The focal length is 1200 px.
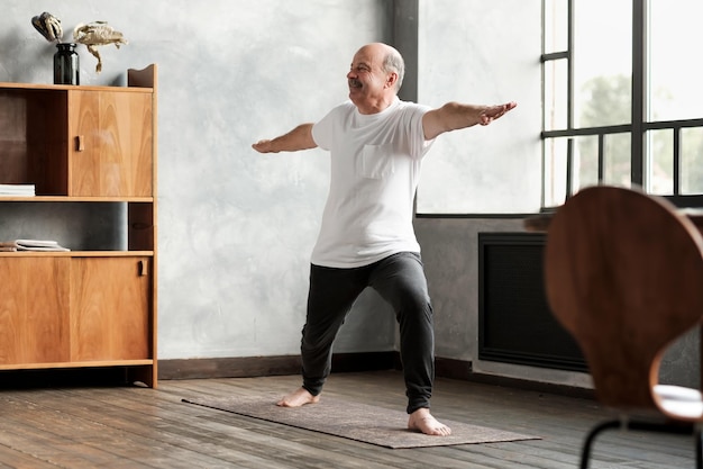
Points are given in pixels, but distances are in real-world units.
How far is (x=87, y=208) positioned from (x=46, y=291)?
1.95ft

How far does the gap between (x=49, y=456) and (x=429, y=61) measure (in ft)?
11.5

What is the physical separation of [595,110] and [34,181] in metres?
2.80

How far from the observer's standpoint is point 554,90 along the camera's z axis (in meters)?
6.43

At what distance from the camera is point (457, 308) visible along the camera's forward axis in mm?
6355

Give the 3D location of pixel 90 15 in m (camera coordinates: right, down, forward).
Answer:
(-1.29, -1.08, 5.94)

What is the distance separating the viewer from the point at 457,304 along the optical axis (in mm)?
6355

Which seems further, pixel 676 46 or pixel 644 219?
pixel 676 46

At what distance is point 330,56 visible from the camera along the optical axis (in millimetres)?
6629

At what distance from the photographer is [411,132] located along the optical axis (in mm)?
4520

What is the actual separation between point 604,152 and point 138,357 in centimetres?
249

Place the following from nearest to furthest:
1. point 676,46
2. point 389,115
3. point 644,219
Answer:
point 644,219 → point 389,115 → point 676,46

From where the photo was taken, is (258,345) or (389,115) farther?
(258,345)

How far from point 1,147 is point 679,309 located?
4.44 m

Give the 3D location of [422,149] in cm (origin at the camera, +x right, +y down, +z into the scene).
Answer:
(27, -32, 456)

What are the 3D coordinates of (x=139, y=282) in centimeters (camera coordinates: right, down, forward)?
(-102, 23, 577)

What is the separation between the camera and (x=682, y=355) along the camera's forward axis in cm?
511

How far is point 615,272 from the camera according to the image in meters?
2.00

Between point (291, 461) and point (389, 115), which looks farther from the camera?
point (389, 115)

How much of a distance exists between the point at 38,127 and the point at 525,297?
8.26 feet

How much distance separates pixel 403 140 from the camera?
14.9 ft

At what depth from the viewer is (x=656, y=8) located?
5.62 metres

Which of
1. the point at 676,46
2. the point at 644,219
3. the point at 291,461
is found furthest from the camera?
the point at 676,46
